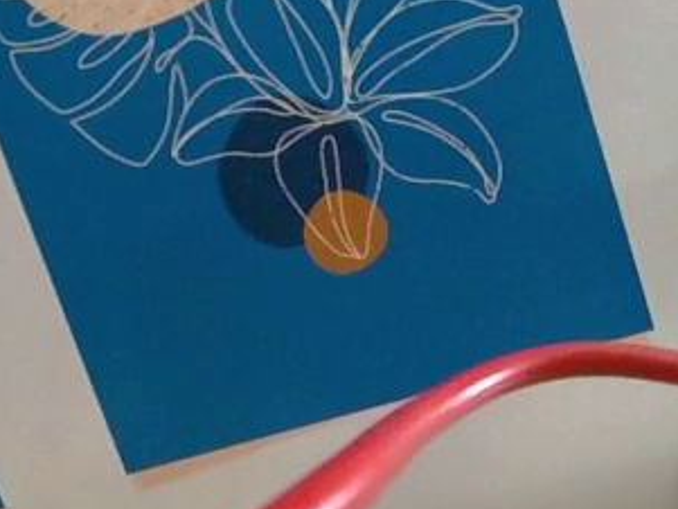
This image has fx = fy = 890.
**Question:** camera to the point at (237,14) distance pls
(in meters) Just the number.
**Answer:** 0.621

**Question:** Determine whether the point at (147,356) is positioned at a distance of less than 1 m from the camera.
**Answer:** yes

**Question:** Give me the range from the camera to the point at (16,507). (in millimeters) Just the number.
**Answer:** 715

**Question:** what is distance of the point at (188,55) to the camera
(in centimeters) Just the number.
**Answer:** 63.1

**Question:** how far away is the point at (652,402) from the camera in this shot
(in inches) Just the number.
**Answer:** 25.3

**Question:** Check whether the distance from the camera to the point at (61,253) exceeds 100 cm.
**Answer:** no

